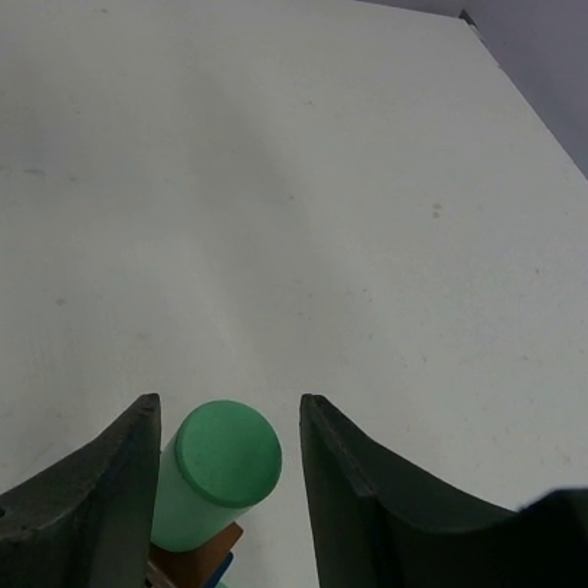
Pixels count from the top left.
From the brown block located at (193, 564), is the gripper toward the left or right edge of the image?
=> Right.
Relative to the photo, should the green cylinder located at (224, 466) be pushed down or up so it arrives at the brown block located at (193, 564)?
=> Down.
